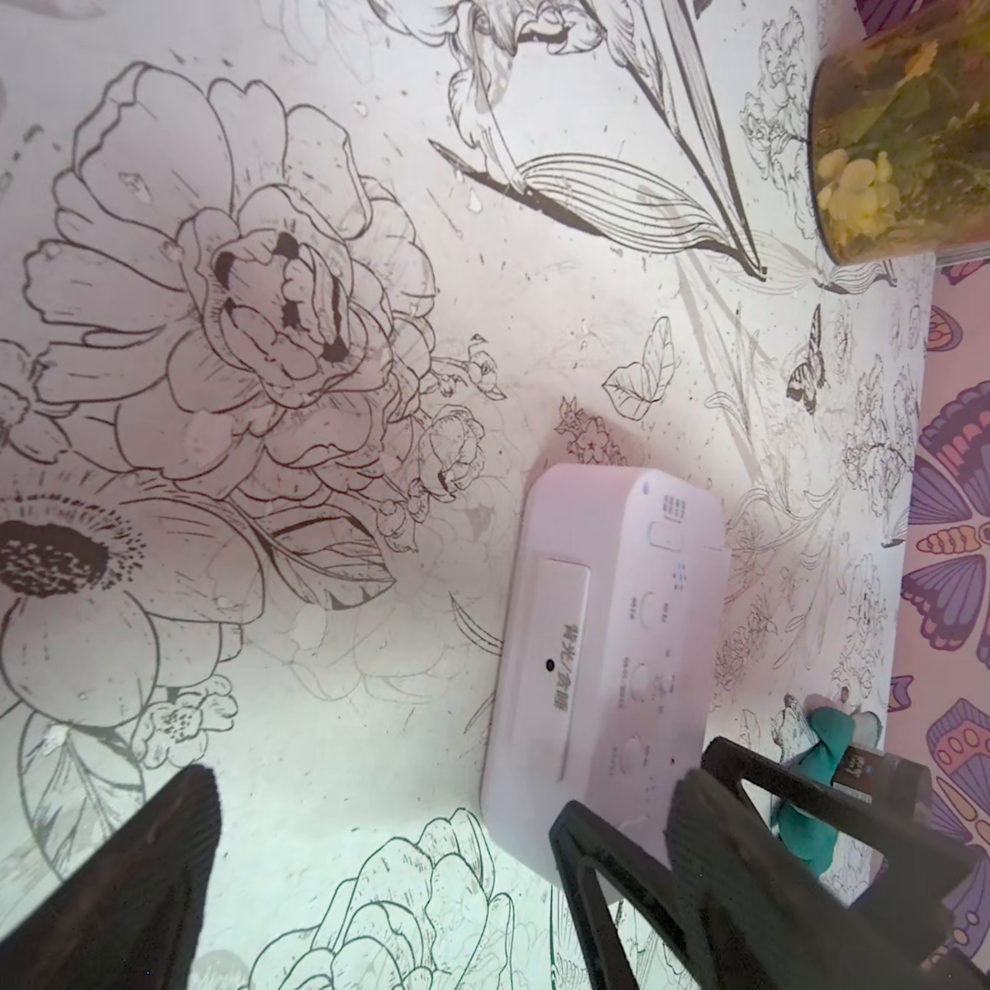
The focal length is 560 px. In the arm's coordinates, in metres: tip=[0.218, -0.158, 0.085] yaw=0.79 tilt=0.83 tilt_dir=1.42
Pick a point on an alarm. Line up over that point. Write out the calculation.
Alarm: at (607, 651)
Spot straight below the gripper: (263, 678)
Offset right in the image ≈ 0.092 m
Offset up in the image ≈ 0.000 m
Image right, in the arm's axes = (cos(yaw), sin(yaw)) = (cos(0.79), sin(0.79)) = (0.704, 0.710)
Image up, in the arm's axes = (-sin(yaw), cos(yaw)) = (-0.710, 0.704)
Move = offset right * image right + offset up * image up = 0.092 * (0.704, 0.710) + 0.000 * (-0.710, 0.704) = (0.065, 0.065) m
New position = tip + move = (0.218, -0.158) + (0.065, 0.065) = (0.283, -0.093) m
Distance to move = sqrt(0.065^2 + 0.065^2) = 0.092 m
Lined up before the move (within 0.02 m)? 0.092 >= 0.02, so no
